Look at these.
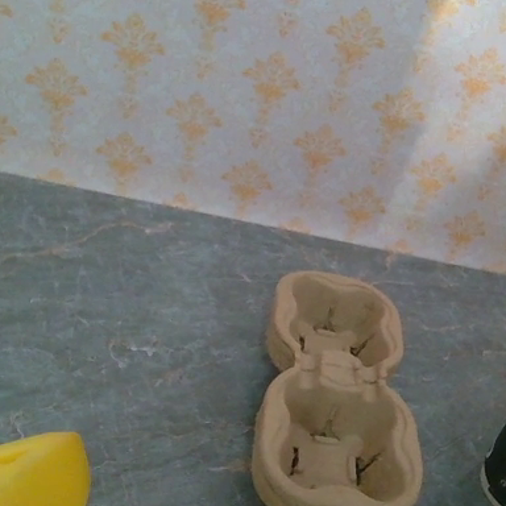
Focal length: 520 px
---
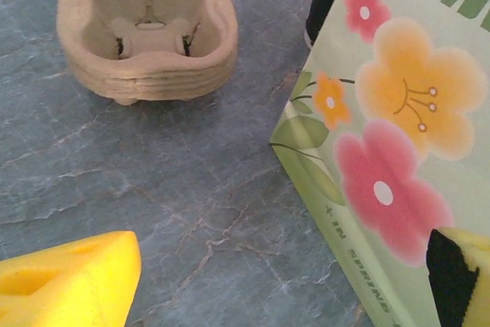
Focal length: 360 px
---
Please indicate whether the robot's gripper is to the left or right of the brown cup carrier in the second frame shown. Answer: right
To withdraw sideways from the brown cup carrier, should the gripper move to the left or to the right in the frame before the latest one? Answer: left
